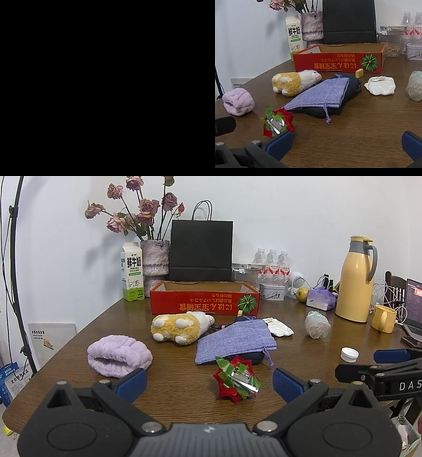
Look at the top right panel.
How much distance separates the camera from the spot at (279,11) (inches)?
39 inches

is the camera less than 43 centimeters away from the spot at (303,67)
no

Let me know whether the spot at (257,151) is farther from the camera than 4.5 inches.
no

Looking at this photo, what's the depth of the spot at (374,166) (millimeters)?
189 millimeters

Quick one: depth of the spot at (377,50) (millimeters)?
703 millimeters

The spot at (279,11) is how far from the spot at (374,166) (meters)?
1.03 meters

